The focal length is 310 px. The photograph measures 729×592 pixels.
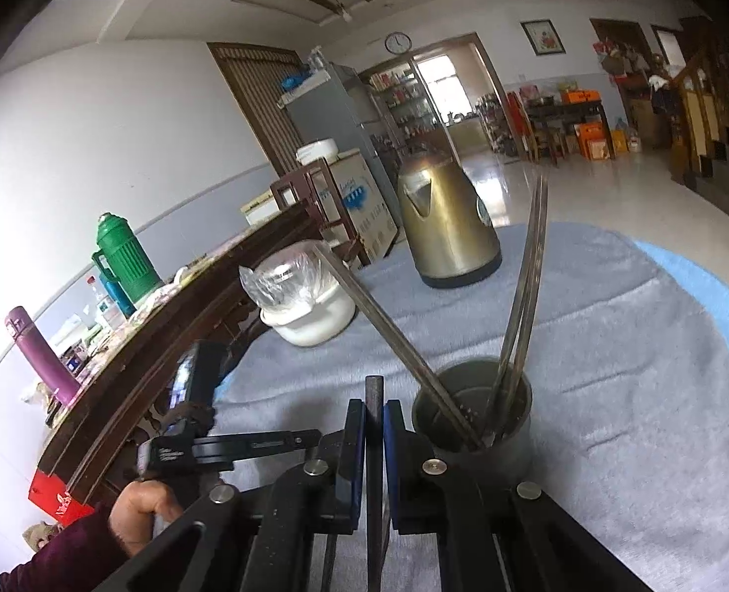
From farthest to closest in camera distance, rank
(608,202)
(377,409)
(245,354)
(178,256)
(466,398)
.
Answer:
(608,202), (178,256), (245,354), (466,398), (377,409)

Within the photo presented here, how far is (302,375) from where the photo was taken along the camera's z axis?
46.2cm

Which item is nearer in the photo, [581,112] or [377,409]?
[377,409]

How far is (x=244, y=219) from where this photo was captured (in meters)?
2.015

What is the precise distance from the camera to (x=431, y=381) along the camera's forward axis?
201 millimetres

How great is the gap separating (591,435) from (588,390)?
0.051 m

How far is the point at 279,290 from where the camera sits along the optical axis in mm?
470

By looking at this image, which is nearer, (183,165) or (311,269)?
(311,269)

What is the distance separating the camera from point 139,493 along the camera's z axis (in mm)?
122

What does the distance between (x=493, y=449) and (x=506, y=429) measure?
0.042 metres

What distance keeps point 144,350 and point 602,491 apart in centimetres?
66.3

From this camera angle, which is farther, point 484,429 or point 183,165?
point 183,165

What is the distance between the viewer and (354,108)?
2.460 m

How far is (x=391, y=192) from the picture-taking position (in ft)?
8.997

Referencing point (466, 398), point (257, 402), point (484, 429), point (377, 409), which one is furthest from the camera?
point (257, 402)

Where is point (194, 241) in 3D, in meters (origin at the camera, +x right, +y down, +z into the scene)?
(-1.019, -0.350, 1.628)

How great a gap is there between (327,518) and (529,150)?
4.496m

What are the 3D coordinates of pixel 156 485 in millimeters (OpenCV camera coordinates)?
(-136, 116, 133)

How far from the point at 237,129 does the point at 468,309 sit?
2.440 m

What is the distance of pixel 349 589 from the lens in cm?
16.3

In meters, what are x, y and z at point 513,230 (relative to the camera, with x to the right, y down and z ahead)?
(0.307, -0.142, 0.575)

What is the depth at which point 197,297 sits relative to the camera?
573 mm

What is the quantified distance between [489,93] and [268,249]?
14.524 feet
